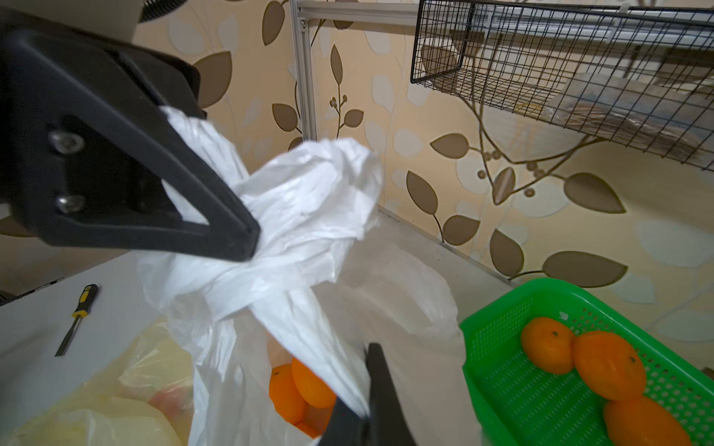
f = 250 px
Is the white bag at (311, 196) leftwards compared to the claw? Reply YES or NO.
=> YES
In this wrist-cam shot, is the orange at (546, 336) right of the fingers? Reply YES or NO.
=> YES
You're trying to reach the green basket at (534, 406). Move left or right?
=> right
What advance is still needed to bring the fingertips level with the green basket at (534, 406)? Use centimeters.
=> around 14.1 cm
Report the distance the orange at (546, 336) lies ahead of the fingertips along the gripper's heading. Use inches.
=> around 7.7 in
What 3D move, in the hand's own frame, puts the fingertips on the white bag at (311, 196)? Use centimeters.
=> left by 1.8 cm / up by 5.8 cm / forward by 1.3 cm
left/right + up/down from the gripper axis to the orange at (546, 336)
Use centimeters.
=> right by 26.8 cm / down by 22.2 cm
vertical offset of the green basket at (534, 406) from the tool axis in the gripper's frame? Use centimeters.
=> down by 28.5 cm
